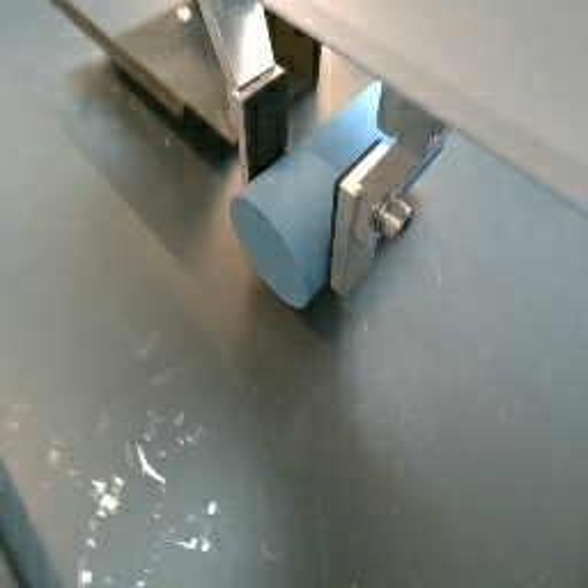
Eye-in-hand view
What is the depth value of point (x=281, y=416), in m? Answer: 0.137 metres
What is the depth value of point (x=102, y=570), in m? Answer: 0.112 metres
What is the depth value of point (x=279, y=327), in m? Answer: 0.154 metres
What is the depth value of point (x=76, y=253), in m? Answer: 0.167 metres
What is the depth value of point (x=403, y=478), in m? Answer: 0.128 metres
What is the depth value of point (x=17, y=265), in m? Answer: 0.163 metres
